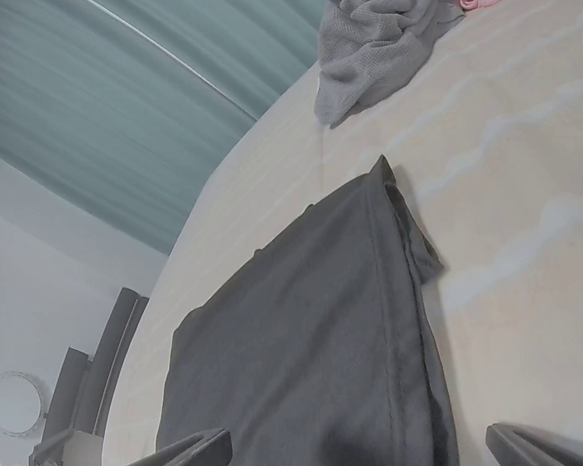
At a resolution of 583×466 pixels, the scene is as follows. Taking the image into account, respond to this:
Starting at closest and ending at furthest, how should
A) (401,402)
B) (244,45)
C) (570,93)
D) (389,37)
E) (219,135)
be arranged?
(401,402) < (570,93) < (389,37) < (244,45) < (219,135)

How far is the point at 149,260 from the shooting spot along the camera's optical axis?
252.0cm

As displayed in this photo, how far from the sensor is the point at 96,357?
1841 millimetres

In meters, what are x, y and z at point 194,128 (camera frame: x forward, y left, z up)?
(1.791, 0.619, 0.671)

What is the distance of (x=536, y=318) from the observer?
7.2 centimetres

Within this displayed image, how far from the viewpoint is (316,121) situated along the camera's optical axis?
0.45 metres

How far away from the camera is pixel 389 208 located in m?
0.15

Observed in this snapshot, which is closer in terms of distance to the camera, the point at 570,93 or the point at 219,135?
the point at 570,93

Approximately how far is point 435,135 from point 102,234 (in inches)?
110.36

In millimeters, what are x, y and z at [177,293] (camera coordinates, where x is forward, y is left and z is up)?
(586, 246, -121)

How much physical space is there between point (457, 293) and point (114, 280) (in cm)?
266.4

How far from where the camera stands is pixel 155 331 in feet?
1.99

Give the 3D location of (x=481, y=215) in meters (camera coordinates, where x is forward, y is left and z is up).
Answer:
(0.116, -0.089, 0.012)

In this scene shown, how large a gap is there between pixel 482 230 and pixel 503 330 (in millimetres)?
50

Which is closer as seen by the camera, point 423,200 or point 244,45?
point 423,200

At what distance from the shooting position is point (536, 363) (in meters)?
0.06

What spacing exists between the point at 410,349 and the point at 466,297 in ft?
0.11

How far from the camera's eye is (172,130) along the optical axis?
1810 millimetres

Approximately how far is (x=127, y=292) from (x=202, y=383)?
2.45 meters

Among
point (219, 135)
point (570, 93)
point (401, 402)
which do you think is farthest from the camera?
point (219, 135)

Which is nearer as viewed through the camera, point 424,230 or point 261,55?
point 424,230

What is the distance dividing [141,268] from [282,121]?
87.93 inches

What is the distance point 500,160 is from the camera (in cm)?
12.4
